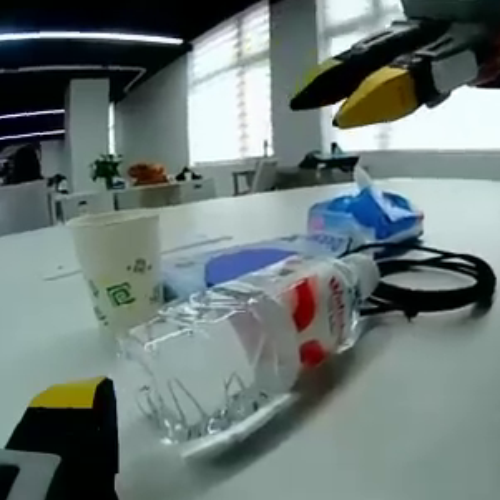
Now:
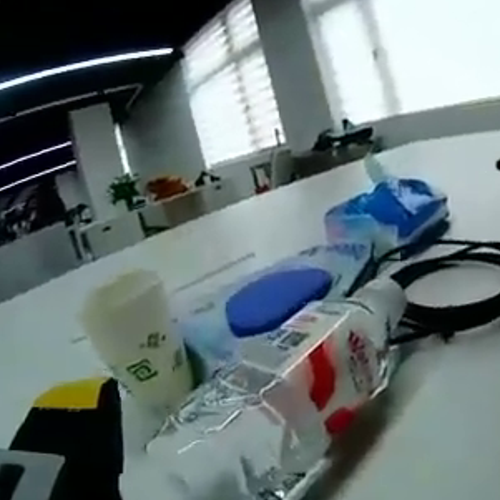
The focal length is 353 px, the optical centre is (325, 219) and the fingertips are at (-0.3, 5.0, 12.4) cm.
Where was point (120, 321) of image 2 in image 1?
[111, 240]
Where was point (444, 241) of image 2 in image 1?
[419, 248]
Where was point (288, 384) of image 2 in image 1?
[274, 301]
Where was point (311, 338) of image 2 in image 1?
[297, 273]
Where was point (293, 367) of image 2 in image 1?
[279, 292]
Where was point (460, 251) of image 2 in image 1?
[433, 258]
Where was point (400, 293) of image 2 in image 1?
[375, 272]
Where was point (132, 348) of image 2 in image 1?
[117, 268]
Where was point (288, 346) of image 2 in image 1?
[275, 275]
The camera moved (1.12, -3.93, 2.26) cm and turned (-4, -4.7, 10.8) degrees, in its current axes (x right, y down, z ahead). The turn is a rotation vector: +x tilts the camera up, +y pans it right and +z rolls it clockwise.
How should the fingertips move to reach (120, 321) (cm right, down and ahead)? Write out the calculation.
Same point in image 1: (111, 240)
Lens distortion: too large to triangulate
Estimated depth ≈ 17.8 cm
Right of the camera ≈ -12.2 cm
Down from the camera ≈ 6.1 cm
Offset = (right, down, depth) − fingertips = (-12.2, 6.1, 17.8) − (-0.3, 5.0, 12.4) = (-11.9, 1.1, 5.4) cm
Between the fingers? no
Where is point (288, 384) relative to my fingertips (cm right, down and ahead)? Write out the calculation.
Same point in image 1: (274, 301)
Lens distortion: too large to triangulate
Estimated depth ≈ 13.2 cm
Right of the camera ≈ -1.5 cm
Down from the camera ≈ 6.7 cm
Offset = (right, down, depth) − fingertips = (-1.5, 6.7, 13.2) − (-0.3, 5.0, 12.4) = (-1.2, 1.7, 0.8) cm
Between the fingers? maybe
